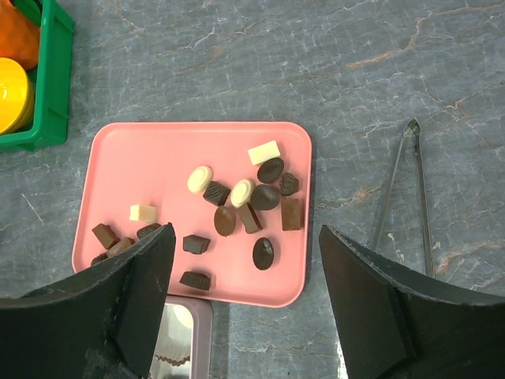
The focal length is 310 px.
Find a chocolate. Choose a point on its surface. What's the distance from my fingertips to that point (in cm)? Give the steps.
Where the fingertips would meet: at (247, 233), depth ≈ 14.9 cm
Chocolate: at (266, 197), depth ≈ 36.1 cm
Ahead = object depth - fingertip depth = 36.1 - 14.9 = 21.2 cm
Right of the fingertips ≈ 2.0 cm
Down from the fingertips ≈ -1.3 cm
Distance = √(ahead² + right² + down²) = √(21.2² + 2.0² + (-1.3)²) = 21.3 cm
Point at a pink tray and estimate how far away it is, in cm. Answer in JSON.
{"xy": [158, 151], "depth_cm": 42.3}
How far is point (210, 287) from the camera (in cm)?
37.2
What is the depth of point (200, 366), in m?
0.327
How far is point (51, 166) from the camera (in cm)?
46.0
